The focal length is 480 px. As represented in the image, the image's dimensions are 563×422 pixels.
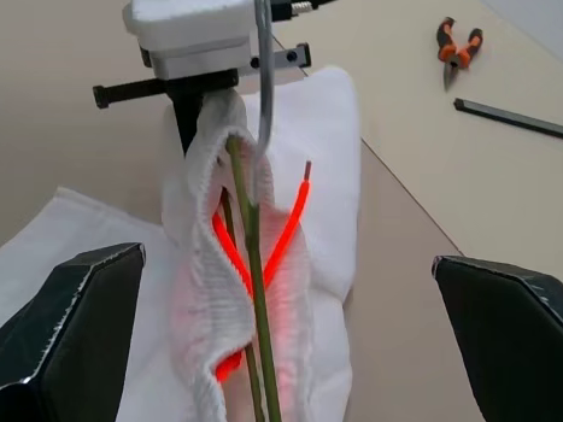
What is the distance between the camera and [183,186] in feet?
0.81

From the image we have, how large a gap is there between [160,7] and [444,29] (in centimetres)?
41.4

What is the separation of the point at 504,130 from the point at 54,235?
1.292ft

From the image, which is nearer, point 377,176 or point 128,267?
point 128,267

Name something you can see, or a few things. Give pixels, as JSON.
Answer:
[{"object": "hanger", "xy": [256, 305]}]

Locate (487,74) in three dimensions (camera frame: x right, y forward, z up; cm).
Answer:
(21.4, 51.0, 14.2)

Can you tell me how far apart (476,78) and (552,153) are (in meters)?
0.11

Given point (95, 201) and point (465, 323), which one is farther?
point (95, 201)

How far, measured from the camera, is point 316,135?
1.228 feet

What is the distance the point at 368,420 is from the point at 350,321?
6.1cm

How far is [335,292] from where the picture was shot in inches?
11.52

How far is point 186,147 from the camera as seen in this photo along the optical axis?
0.823 feet

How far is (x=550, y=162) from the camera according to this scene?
43.6cm

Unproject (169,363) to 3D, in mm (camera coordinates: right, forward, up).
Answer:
(-61, 256, -84)

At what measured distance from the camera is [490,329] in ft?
0.27

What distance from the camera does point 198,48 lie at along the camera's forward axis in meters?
0.19

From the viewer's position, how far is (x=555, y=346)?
0.07 metres

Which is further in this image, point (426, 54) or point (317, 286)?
point (426, 54)
